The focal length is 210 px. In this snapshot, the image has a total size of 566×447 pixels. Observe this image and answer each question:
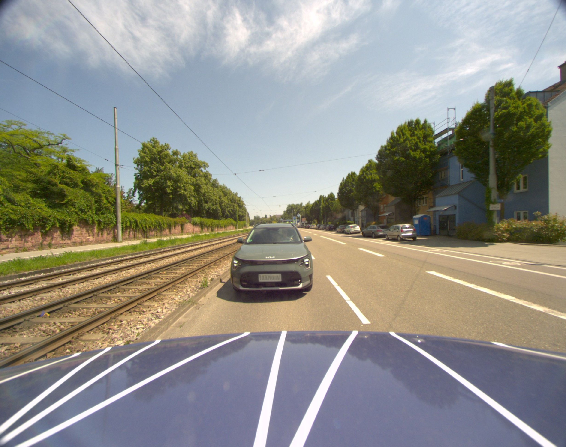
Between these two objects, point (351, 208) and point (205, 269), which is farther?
point (351, 208)

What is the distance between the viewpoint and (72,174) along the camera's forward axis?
15257 mm

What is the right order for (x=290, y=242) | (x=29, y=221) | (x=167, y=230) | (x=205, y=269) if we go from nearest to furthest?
(x=290, y=242) < (x=205, y=269) < (x=29, y=221) < (x=167, y=230)

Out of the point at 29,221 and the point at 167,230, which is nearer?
the point at 29,221

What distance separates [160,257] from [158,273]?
5.29 m

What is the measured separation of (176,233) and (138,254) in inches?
737

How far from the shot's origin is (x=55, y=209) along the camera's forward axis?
13.8 m

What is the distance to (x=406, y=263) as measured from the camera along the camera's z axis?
8043 millimetres

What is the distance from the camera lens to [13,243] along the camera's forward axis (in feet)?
37.5

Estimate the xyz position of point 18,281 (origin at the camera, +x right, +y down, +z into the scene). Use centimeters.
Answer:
(-832, 183, 666)

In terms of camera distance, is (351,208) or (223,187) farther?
(223,187)

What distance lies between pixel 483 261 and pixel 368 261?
16.3 feet

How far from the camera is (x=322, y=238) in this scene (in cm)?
2243

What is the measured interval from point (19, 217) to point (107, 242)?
6444 millimetres

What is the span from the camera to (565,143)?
14203mm

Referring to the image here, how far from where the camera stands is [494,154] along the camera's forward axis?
16.3m

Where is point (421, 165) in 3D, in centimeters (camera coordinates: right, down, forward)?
(1477, -615, 2235)

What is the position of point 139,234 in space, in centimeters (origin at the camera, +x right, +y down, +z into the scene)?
(-1463, 118, 2163)

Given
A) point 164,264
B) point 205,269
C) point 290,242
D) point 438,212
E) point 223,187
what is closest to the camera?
point 290,242

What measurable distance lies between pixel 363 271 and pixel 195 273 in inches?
241

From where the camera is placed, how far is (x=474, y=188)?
18.5m

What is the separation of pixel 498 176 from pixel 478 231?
4.11 meters

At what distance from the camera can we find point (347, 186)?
45704mm
